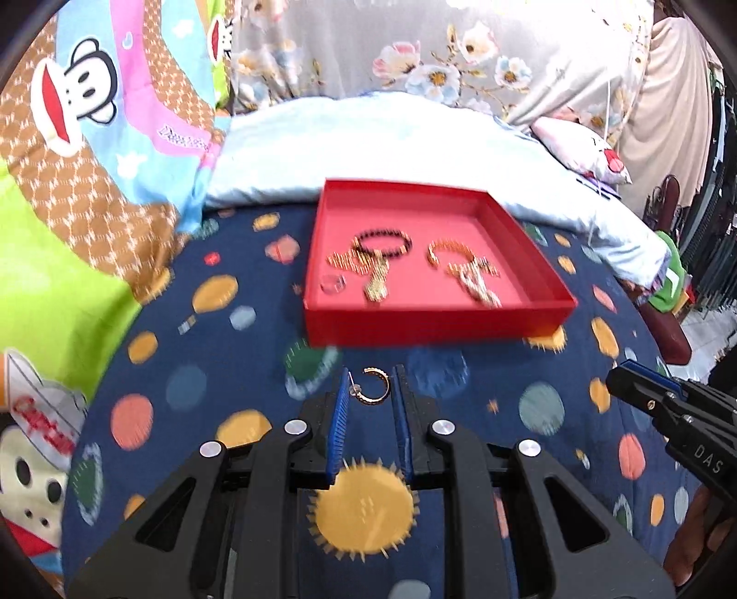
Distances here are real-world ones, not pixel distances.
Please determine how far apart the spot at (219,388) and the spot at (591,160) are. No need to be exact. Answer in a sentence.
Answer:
The distance is about 1207 mm.
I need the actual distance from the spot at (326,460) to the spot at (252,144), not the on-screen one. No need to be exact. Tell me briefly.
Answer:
Straight line: 607 mm.
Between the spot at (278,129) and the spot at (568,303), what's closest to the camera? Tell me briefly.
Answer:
Going with the spot at (568,303).
